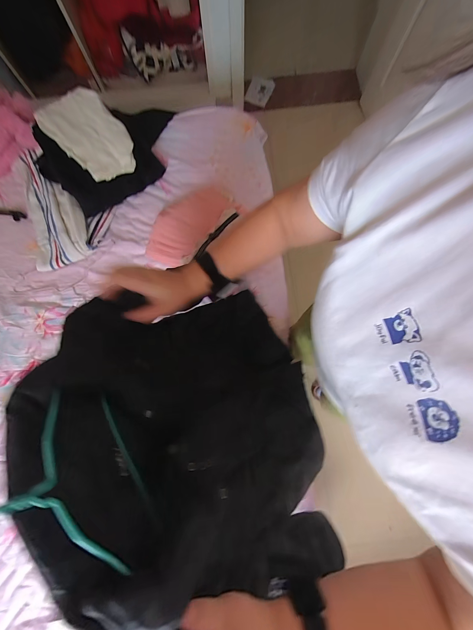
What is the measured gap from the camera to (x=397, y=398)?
224 millimetres

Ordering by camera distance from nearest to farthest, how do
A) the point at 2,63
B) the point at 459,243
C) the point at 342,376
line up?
the point at 459,243 < the point at 342,376 < the point at 2,63

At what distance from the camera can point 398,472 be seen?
231mm

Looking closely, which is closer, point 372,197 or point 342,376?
point 372,197

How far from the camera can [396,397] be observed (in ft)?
0.740

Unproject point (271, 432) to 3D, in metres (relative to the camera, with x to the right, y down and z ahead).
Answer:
(0.080, 0.271, 0.568)

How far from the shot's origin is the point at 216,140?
0.929 m

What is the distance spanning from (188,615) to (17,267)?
3.431 feet

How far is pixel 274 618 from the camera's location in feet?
0.789

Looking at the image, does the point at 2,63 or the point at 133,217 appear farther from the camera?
the point at 2,63

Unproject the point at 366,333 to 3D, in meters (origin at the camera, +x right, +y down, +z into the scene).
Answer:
(0.129, 0.018, 0.246)

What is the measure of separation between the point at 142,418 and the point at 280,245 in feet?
1.103

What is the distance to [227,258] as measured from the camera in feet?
1.297

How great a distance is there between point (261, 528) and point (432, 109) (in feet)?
1.729

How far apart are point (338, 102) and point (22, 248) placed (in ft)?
6.414

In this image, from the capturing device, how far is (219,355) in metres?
0.645

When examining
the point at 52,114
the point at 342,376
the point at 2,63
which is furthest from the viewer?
the point at 2,63

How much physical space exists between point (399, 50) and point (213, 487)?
2013 millimetres

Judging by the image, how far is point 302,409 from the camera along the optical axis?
2.242 ft

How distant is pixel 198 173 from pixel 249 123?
305mm

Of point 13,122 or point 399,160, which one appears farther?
point 13,122

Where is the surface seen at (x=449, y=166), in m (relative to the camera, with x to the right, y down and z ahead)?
(0.143, -0.100, 0.166)

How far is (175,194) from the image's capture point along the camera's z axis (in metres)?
0.900
